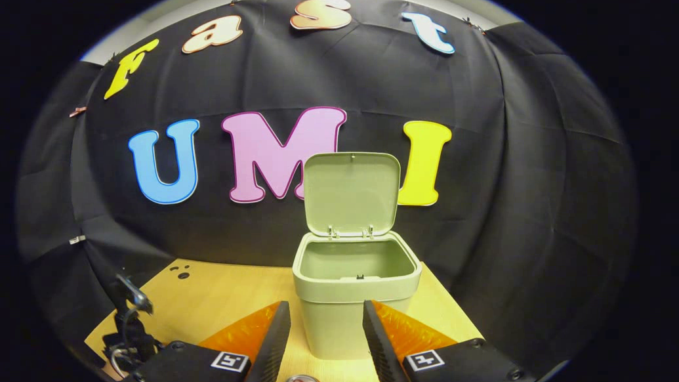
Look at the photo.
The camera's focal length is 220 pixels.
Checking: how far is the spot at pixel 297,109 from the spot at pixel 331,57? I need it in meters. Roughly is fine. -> It comes to 0.21 m.
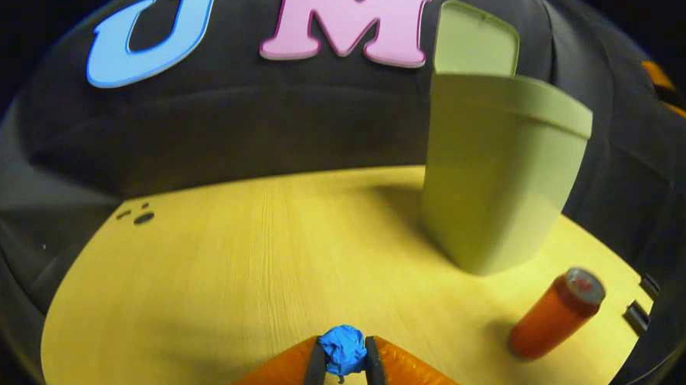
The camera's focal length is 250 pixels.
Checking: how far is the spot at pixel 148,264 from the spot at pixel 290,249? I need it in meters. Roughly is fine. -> It comes to 0.25 m.
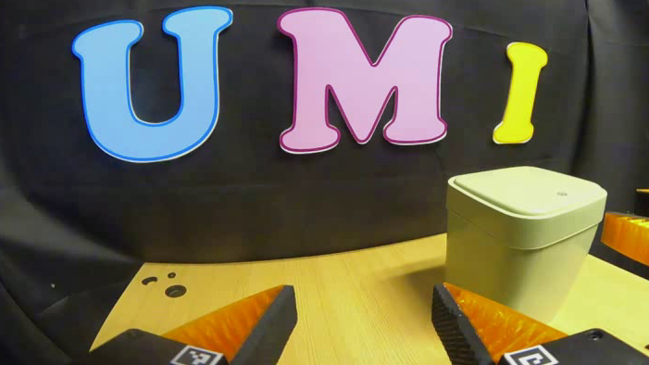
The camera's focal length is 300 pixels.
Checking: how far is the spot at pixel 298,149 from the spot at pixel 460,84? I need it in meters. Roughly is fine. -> It comes to 0.39 m.
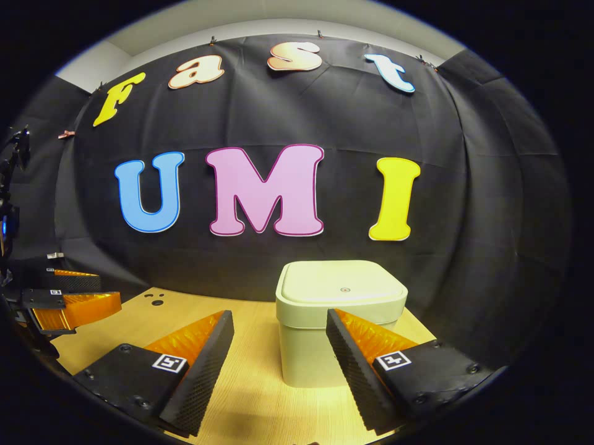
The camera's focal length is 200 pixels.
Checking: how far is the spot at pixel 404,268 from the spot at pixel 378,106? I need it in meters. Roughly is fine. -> It comes to 0.63 m.
